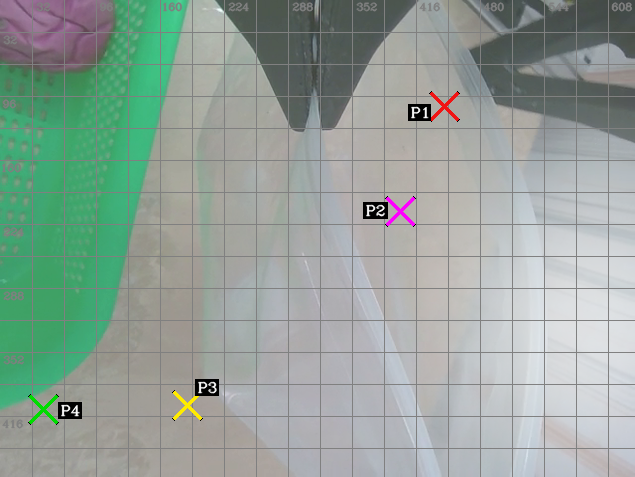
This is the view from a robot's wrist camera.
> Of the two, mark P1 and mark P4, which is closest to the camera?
Mark P4.
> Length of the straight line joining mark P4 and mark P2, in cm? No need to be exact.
39 cm.
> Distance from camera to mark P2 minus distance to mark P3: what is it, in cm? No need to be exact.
9 cm.
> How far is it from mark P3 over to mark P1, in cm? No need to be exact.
43 cm.
